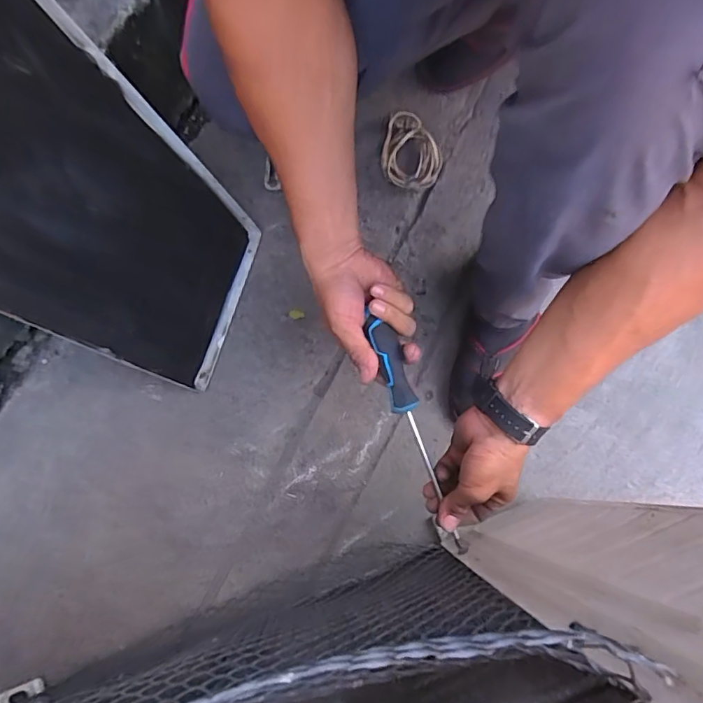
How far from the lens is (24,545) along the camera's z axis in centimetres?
65.7

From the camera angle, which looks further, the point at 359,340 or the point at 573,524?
the point at 359,340

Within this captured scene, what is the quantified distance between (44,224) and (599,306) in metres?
0.477

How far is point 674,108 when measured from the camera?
0.230 metres

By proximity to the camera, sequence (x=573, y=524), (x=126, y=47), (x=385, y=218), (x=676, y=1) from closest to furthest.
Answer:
1. (x=676, y=1)
2. (x=573, y=524)
3. (x=126, y=47)
4. (x=385, y=218)

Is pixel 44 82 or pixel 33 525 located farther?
pixel 33 525

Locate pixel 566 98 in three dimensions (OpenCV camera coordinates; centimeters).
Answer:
(11.0, -12.8, 26.1)

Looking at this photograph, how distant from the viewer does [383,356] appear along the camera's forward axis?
50.0 centimetres

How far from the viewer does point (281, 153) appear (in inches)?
17.64

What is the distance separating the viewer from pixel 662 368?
0.656 metres

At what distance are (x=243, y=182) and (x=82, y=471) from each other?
444mm

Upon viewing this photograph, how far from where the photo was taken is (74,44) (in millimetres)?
477

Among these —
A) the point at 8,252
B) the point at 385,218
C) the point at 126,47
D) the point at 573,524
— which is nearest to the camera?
the point at 573,524

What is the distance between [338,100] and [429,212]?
0.320 m

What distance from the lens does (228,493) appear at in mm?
660

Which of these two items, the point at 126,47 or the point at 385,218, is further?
the point at 385,218

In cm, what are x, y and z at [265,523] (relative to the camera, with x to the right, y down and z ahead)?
(-10.8, 22.0, 64.7)

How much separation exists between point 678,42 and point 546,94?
2.76 inches

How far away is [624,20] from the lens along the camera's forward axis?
0.218 metres

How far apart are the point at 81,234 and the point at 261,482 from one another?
0.348 metres

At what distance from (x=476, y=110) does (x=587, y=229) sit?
460mm

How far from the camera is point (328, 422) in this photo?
2.220 ft

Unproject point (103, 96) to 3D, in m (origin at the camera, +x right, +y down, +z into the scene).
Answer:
(-0.231, -0.238, 0.510)
